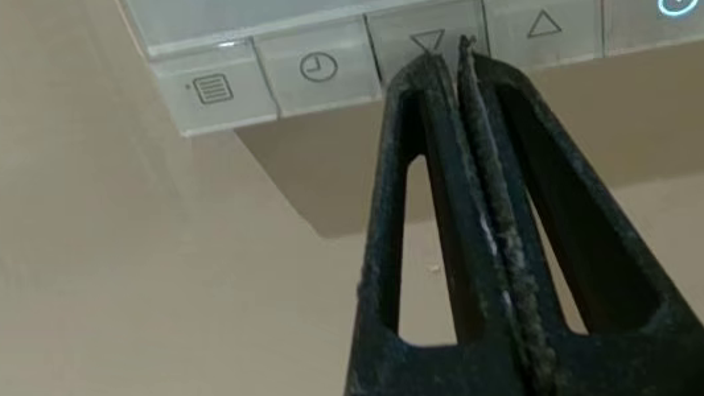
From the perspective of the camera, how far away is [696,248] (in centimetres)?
18.7

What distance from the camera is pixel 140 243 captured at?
20.0 centimetres

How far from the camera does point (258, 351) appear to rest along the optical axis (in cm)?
22.5

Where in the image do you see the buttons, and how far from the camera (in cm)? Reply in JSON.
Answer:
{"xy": [546, 24], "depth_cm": 11.7}

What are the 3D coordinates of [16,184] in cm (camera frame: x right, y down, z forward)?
(-7.5, -0.3, 18.8)

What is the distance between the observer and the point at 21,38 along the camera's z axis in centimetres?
16.2

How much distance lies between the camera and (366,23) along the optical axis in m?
0.117

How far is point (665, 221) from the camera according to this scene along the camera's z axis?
18.1 centimetres

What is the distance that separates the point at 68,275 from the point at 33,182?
0.030 meters

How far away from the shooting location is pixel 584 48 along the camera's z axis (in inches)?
4.73

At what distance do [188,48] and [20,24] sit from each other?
59 millimetres

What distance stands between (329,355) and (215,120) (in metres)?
0.109

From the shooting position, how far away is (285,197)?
0.612 ft

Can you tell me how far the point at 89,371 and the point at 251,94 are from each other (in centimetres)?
13.7

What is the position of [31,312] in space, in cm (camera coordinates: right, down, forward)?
(-8.1, 2.9, 21.7)
